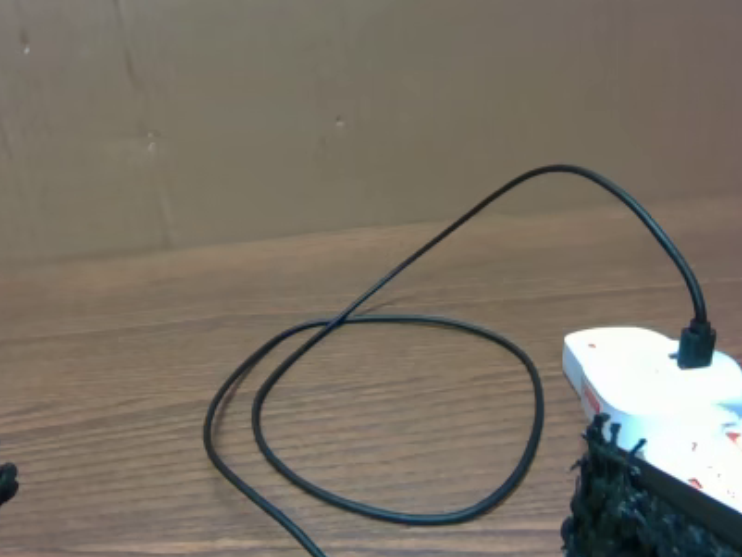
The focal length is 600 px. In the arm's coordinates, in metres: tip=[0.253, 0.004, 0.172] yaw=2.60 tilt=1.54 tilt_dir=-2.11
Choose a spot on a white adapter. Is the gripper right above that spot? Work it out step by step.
White adapter: pixel (676, 406)
Where the gripper would land: below the picture
Offset right in the picture ≈ 0.160 m
Offset up in the picture ≈ 0.147 m
Picture right, in the arm's axes = (cos(yaw), sin(yaw)) = (cos(2.60), sin(2.60)) = (-0.857, 0.516)
Picture up, in the arm's axes = (-sin(yaw), cos(yaw)) = (-0.516, -0.857)
Move = offset right × picture right + offset up × picture up = 0.160 × (-0.857, 0.516) + 0.147 × (-0.516, -0.857) = (-0.213, -0.043) m
Target = tip + move = (0.253, 0.004) + (-0.213, -0.043) = (0.040, -0.039) m
Length of the move = √((-0.213)² + (-0.043)²) = 0.217 m
Lined up (within 0.02 m)? 0.217 ≥ 0.02, so no
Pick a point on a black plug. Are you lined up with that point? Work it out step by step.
Black plug: pixel (696, 341)
Where the gripper would land: below the picture
Offset right in the picture ≈ 0.177 m
Offset up in the picture ≈ 0.166 m
Picture right, in the arm's axes = (cos(yaw), sin(yaw)) = (cos(2.60), sin(2.60)) = (-0.857, 0.516)
Picture up, in the arm's axes = (-sin(yaw), cos(yaw)) = (-0.516, -0.857)
Move = offset right × picture right + offset up × picture up = 0.177 × (-0.857, 0.516) + 0.166 × (-0.516, -0.857) = (-0.237, -0.051) m
Target = tip + move = (0.253, 0.004) + (-0.237, -0.051) = (0.016, -0.047) m
Length of the move = √((-0.237)² + (-0.051)²) = 0.242 m
Lined up (within 0.02 m)? 0.242 ≥ 0.02, so no
